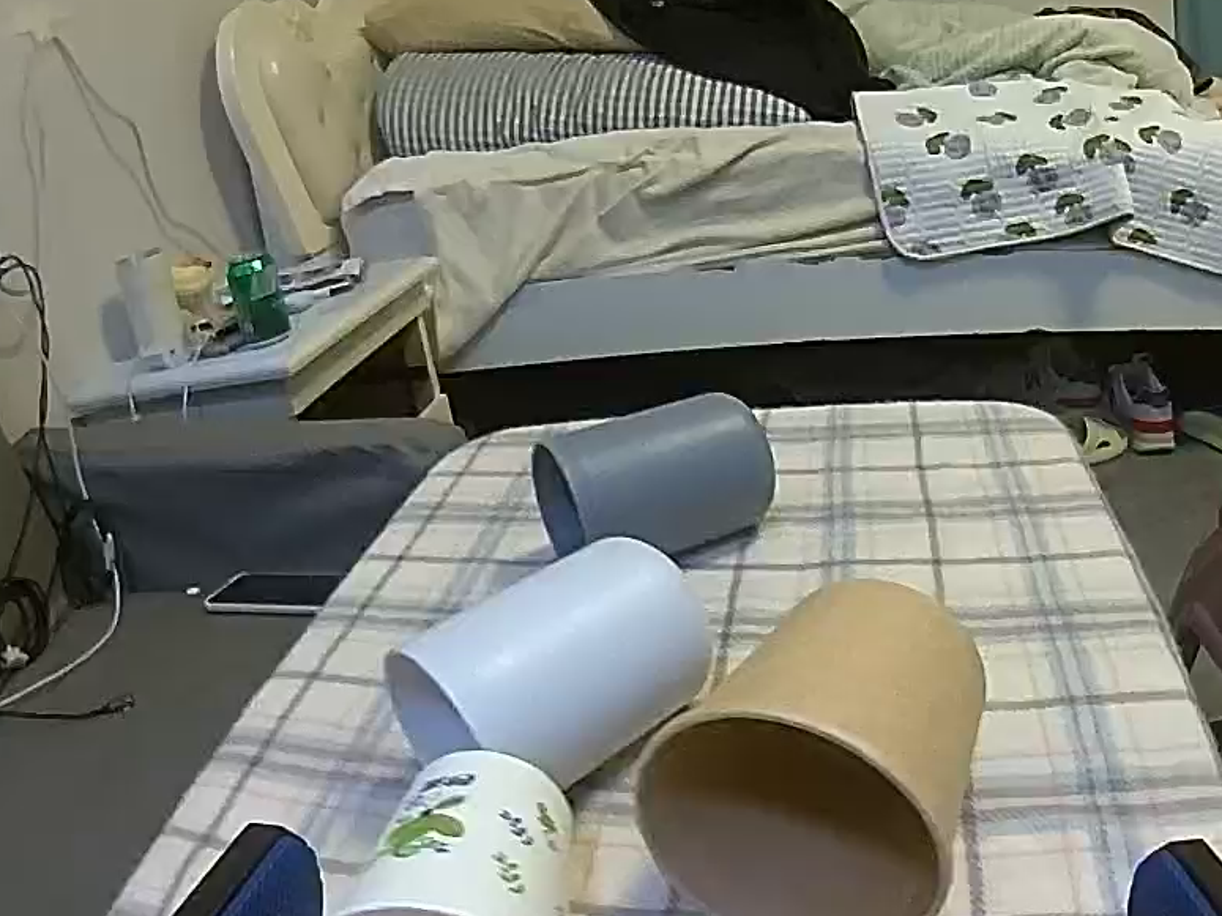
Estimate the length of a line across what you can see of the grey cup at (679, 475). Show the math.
Actual size ≈ 11.9 cm
Endpoints: (541, 512), (771, 452)
Apparent size = √((771 − 541)² + (512 − 452)²) = 238 px
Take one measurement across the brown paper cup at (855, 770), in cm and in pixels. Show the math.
Actual size ≈ 11.1 cm
Endpoints: (705, 909), (979, 657)
Apparent size = √((979 − 705)² + (909 − 657)²) = 372 px
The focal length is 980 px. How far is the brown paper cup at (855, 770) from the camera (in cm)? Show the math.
Depth = focal length × actual size ÷ apparent size = 980 × 11.1 ÷ 372 = 29.2 cm
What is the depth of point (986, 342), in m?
1.624
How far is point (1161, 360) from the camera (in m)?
1.706
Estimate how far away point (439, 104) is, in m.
1.598
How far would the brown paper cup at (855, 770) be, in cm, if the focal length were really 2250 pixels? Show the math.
Depth = focal length × actual size ÷ apparent size = 2250 × 11.1 ÷ 372 = 67.1 cm
